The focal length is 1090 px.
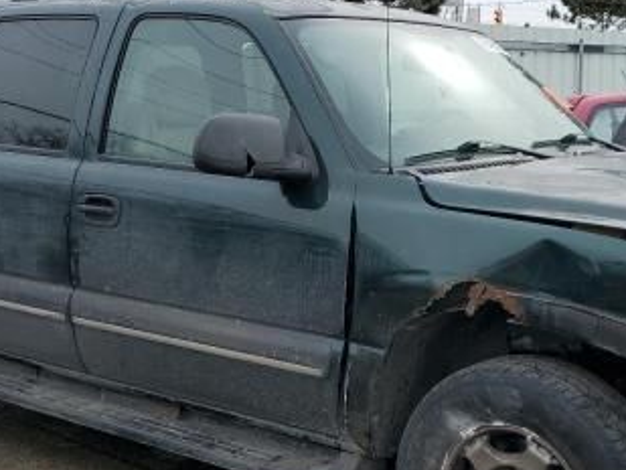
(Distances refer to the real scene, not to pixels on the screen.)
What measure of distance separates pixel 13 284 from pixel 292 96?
161 cm

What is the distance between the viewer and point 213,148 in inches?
142

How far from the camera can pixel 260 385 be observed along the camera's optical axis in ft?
12.5

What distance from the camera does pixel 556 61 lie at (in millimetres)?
15406

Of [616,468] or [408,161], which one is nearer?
[616,468]

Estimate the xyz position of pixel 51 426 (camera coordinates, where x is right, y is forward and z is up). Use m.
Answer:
(-1.30, 5.43, -0.95)

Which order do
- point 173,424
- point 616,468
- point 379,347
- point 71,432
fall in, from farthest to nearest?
point 71,432 > point 173,424 > point 379,347 > point 616,468

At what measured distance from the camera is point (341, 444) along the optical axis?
3.67 m

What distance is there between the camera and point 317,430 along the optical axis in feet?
12.2

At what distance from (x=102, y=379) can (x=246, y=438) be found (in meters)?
0.81

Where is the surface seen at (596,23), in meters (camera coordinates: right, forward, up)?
(8.78, 33.57, 6.54)

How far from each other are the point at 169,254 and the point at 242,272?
14.4 inches

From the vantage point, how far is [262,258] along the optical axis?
3.77m

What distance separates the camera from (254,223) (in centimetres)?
378

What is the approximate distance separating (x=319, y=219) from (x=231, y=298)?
18.7 inches

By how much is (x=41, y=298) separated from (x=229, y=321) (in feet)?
3.39

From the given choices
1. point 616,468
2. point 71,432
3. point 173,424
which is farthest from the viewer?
point 71,432

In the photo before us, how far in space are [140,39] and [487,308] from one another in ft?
5.97

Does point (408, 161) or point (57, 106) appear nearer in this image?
point (408, 161)

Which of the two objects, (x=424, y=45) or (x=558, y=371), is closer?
(x=558, y=371)

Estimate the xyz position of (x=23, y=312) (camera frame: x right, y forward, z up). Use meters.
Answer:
(-1.21, 4.60, -0.33)

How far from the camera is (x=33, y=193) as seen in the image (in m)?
4.51

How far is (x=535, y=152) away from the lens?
13.3 feet
